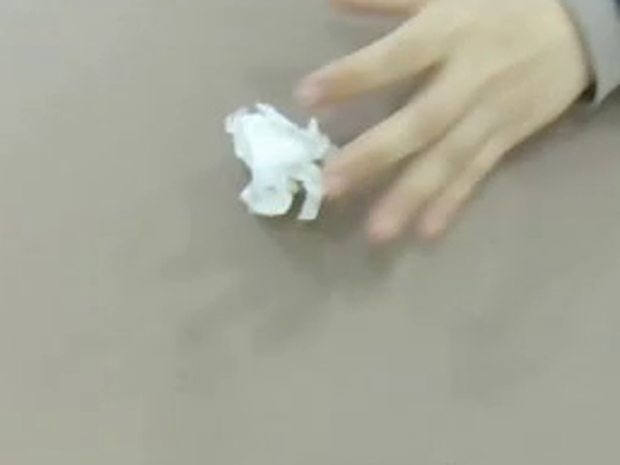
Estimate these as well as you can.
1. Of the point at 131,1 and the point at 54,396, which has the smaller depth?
the point at 54,396
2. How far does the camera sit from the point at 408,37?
approximately 378 millimeters
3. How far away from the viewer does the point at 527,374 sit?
approximately 403 millimeters
